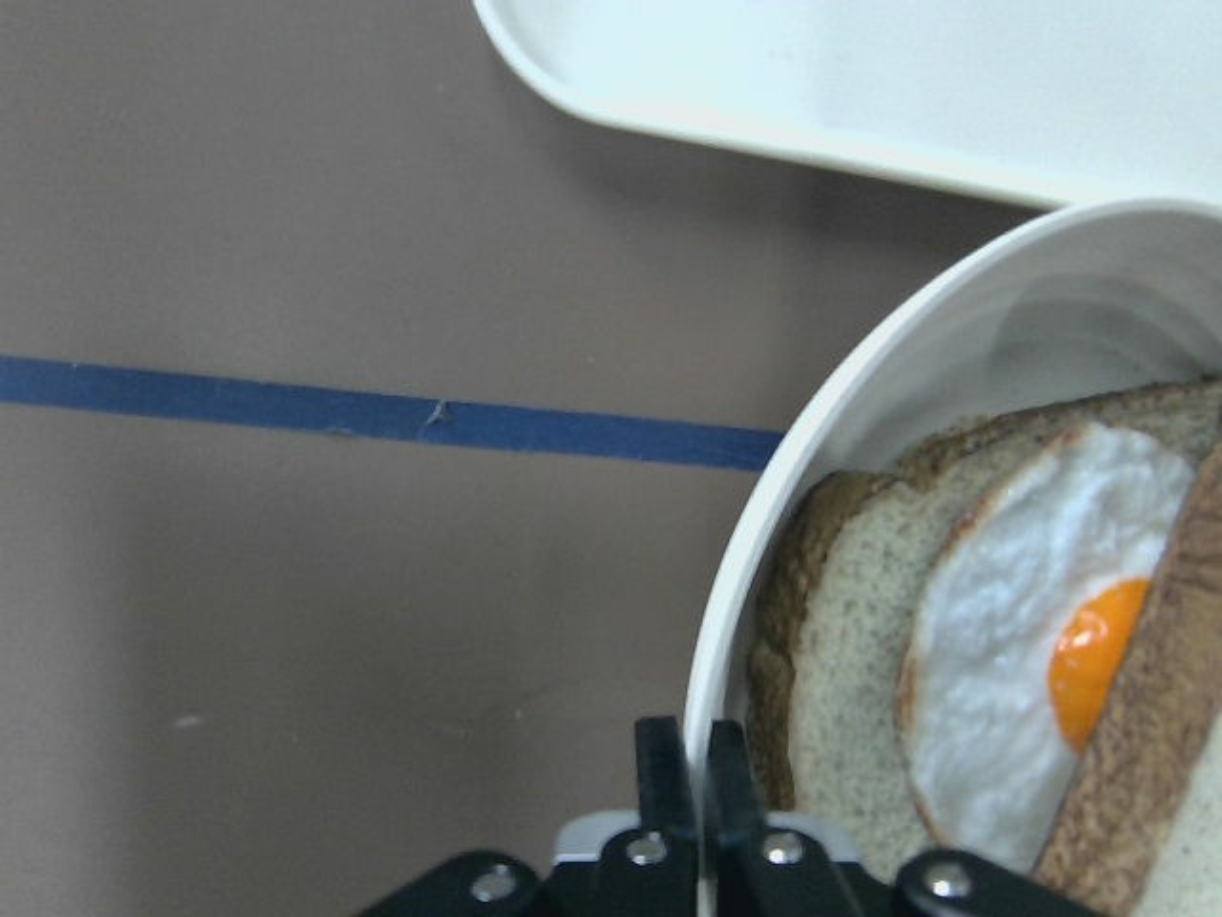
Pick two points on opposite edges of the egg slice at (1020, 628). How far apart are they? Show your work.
Real size ~ 3.9 cm
Edges: (924, 589), (1116, 668)
Apparent size = sqrt((1116 - 924)**2 + (668 - 589)**2) = 208 px
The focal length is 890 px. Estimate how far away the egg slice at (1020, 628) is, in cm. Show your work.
Depth = focal length * real size / apparent size = 890 * 3.9 / 208 = 16.7 cm
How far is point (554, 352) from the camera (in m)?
0.198
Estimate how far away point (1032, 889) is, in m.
0.103
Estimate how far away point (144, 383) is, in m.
0.189
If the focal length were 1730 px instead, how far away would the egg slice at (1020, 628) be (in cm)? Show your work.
Depth = focal length * real size / apparent size = 1730 * 3.9 / 208 = 32.4 cm
